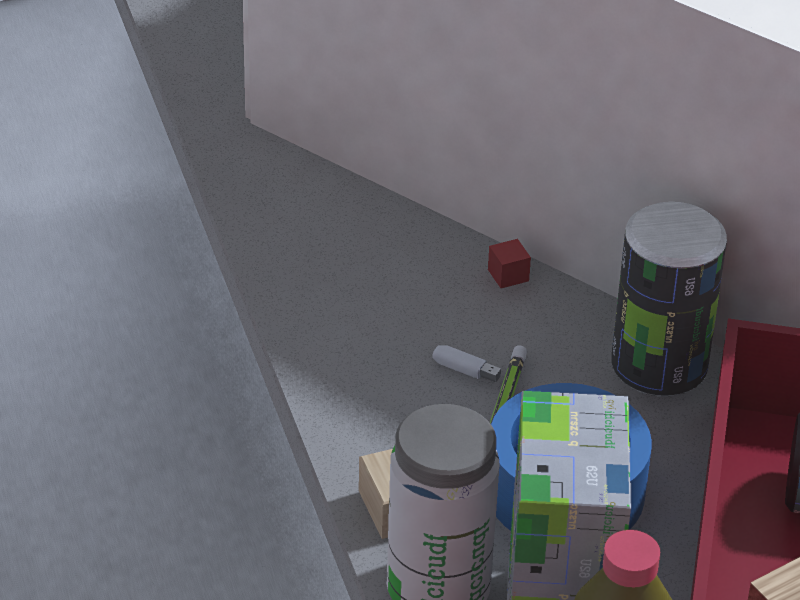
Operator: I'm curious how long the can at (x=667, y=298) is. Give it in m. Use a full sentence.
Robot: The estimate for the length of the can at (x=667, y=298) is 0.13 m.
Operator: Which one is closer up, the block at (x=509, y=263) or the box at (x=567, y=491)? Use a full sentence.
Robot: Of the block at (x=509, y=263) and the box at (x=567, y=491), the camera is closer to the box.
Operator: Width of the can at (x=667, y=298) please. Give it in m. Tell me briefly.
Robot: In reality, the can at (x=667, y=298) is 0.06 m wide.
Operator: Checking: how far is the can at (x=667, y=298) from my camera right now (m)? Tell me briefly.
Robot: The can at (x=667, y=298) sits 1.58 m from the camera.
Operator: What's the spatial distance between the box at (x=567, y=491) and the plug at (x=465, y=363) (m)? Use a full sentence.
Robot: Taking depth into account, the box at (x=567, y=491) and the plug at (x=465, y=363) are 0.30 m apart.
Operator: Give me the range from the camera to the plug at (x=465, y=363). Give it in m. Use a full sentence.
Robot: The camera is separated from the plug at (x=465, y=363) by 1.64 m.
